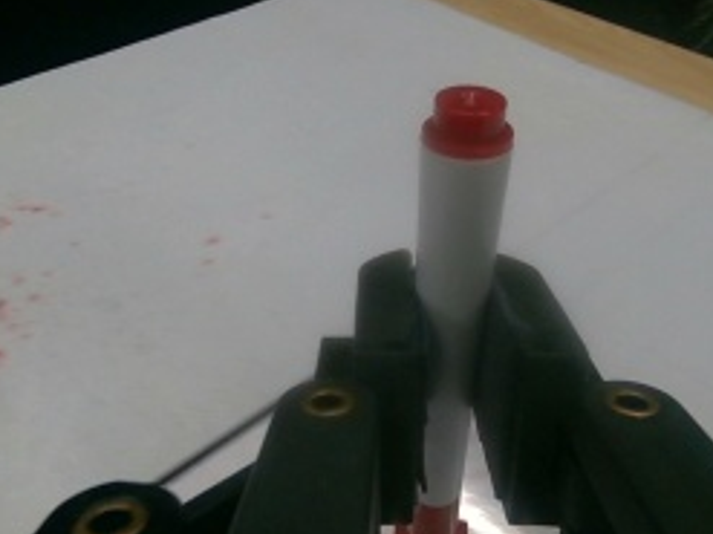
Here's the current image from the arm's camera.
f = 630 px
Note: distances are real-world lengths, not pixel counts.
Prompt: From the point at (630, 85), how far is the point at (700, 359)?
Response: Approximately 18.3 cm

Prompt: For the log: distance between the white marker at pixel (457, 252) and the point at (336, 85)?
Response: Approximately 26.8 cm

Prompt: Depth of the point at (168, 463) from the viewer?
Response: Approximately 17.6 cm

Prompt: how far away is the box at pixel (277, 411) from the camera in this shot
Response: Not found

